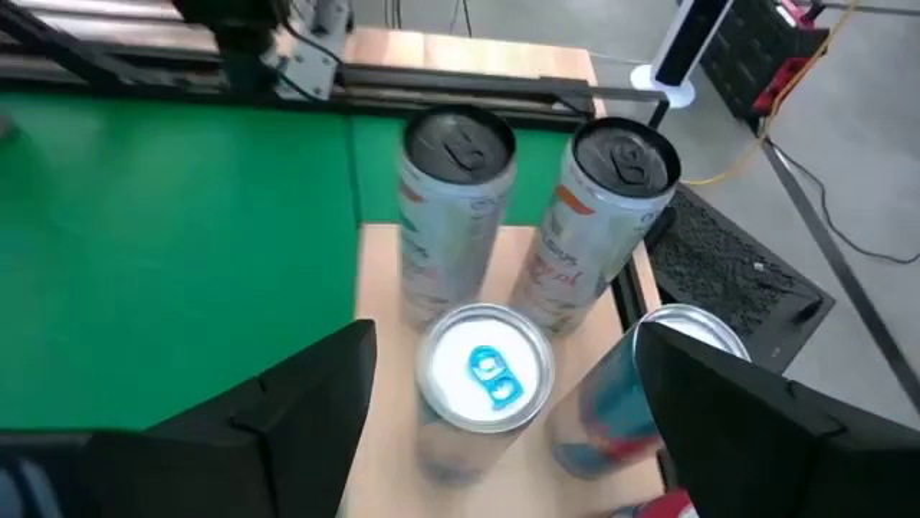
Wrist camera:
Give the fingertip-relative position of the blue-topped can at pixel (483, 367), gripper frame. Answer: Left by 0.3cm; down by 4.8cm; forward by 6.0cm.
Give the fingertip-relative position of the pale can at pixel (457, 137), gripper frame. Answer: Left by 1.4cm; up by 3.2cm; forward by 13.5cm.
